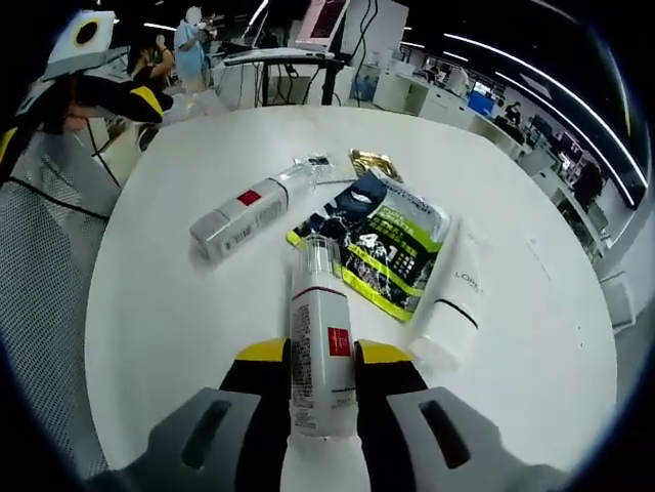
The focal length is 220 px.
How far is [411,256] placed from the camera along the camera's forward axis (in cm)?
18.0

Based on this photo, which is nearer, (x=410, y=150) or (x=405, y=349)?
(x=405, y=349)

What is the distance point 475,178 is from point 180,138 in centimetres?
55.6

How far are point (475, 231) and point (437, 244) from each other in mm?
86

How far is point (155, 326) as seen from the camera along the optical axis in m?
0.114

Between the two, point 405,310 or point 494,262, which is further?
point 494,262

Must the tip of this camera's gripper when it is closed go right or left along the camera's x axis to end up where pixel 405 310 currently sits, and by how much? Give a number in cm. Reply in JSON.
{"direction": "right", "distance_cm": 5.0}

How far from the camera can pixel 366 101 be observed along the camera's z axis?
10.337ft

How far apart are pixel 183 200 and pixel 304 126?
0.247 m

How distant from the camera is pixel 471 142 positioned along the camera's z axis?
1.709 ft

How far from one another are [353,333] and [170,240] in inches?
6.86

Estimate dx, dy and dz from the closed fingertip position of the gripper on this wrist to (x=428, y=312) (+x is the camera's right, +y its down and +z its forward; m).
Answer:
(0.060, -0.010, 0.005)

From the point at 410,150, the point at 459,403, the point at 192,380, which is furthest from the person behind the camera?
the point at 410,150

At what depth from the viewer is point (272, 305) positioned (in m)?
0.142

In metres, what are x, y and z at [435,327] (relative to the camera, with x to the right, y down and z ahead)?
(0.070, 0.051, 0.117)

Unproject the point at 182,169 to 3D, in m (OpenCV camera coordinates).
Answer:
(-0.187, -0.102, 0.228)

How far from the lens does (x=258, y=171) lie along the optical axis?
236mm

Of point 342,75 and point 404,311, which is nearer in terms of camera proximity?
point 404,311

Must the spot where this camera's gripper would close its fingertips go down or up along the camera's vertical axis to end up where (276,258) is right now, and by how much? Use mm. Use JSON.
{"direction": "up", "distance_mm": 46}

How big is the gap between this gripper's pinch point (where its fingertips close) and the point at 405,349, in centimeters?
4.9

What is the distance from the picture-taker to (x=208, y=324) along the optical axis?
0.126 m

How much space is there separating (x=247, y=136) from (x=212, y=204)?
165mm

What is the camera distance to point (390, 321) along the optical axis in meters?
0.146

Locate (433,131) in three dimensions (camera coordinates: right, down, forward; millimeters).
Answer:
(293, -310, 470)

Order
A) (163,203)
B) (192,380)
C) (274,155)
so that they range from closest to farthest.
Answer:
1. (192,380)
2. (163,203)
3. (274,155)

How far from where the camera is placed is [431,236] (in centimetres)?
20.0

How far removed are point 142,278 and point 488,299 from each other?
0.322 metres
